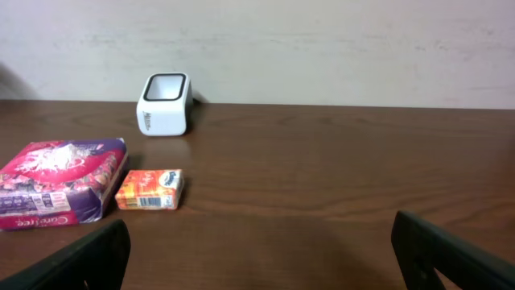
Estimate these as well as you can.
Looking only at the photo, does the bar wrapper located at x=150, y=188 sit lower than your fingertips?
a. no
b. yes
a. no
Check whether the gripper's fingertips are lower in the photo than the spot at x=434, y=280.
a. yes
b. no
b. no
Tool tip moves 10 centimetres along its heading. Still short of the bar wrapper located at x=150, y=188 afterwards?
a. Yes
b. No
a. Yes
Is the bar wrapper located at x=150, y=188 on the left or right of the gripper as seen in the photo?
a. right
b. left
b. left
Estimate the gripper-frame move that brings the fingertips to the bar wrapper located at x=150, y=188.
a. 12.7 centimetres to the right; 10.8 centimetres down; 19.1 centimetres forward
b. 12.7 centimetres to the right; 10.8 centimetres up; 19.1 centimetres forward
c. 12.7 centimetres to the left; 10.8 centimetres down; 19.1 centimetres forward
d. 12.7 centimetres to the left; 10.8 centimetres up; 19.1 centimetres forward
c. 12.7 centimetres to the left; 10.8 centimetres down; 19.1 centimetres forward
